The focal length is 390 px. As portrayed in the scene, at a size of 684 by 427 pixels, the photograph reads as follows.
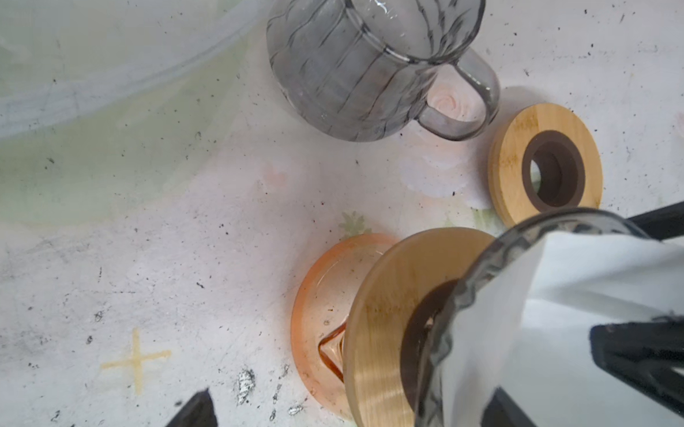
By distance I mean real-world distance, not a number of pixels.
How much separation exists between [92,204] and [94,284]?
40 millimetres

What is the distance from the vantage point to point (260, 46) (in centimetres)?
24.2

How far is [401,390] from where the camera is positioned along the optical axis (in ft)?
0.503

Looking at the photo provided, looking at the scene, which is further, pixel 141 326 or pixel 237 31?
pixel 237 31

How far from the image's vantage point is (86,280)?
0.685 ft

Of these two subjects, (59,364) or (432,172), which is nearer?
(59,364)

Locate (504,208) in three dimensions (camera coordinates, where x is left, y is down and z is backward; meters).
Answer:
(-0.113, -0.004, -0.268)

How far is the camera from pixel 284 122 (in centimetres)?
24.5

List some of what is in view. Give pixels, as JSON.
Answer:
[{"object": "white coffee filter", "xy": [590, 280]}]

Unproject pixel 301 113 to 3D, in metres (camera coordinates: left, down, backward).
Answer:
(0.024, -0.057, -0.231)

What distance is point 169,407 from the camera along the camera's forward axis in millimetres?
220

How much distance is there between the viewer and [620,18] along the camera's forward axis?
349 mm

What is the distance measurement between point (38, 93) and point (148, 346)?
137mm

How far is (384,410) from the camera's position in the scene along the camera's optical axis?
0.495 ft

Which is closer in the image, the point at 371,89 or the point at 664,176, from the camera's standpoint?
the point at 371,89

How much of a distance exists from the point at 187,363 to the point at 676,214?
0.766 ft

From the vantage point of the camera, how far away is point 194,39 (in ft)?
0.752

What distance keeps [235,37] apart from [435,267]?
0.581ft
